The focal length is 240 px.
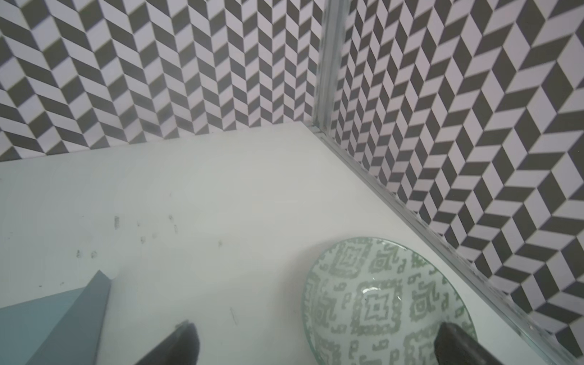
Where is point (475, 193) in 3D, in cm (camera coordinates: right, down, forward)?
(22.5, 1.2, 28.3)

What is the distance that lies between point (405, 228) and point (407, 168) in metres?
0.10

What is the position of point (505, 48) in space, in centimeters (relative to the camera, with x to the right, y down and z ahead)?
(21.2, -12.4, 23.5)

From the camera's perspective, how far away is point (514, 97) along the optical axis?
234mm

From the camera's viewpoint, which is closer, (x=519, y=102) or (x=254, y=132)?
(x=519, y=102)

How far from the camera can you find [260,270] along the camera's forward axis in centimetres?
23.7

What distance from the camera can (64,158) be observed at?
372 millimetres

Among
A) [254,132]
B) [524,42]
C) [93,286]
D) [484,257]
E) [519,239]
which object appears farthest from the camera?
[254,132]

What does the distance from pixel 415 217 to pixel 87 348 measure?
1.284 feet

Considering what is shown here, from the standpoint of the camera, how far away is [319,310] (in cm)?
19.2

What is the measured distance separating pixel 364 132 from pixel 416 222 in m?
0.17

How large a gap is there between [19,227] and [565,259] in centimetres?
55.3

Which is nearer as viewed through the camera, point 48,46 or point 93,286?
point 93,286

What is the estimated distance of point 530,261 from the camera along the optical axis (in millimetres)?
242

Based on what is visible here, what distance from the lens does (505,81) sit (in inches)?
9.41

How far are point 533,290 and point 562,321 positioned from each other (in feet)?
0.11

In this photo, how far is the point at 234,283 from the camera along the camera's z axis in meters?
0.23

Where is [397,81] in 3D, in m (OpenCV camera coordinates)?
(0.158, -0.138, 0.356)

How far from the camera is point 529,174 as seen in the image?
9.16 inches

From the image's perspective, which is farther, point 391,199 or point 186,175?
point 391,199

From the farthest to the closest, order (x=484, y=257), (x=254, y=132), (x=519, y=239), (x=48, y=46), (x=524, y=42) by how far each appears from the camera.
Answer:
1. (x=254, y=132)
2. (x=48, y=46)
3. (x=484, y=257)
4. (x=519, y=239)
5. (x=524, y=42)

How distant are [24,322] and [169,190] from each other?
0.17 meters

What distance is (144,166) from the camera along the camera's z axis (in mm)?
366
